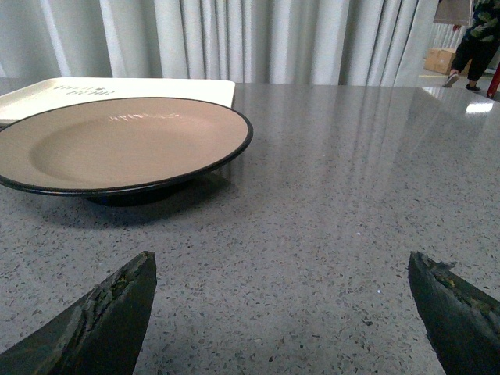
Question: How far the fingers are from the plate at pixel (126, 141) (millimeters)? A rough figure will do. Just the number.
Answer: 273

